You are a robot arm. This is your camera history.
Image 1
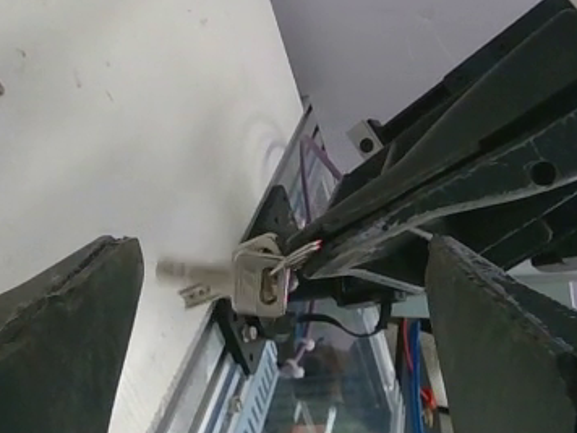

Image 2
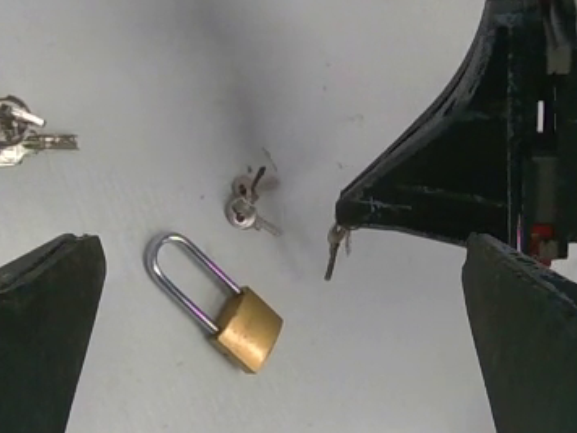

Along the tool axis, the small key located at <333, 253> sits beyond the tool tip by 10.1 centimeters.
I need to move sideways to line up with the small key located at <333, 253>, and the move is 2.8 centimeters to the right.
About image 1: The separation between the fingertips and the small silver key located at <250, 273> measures 3.4 centimeters.
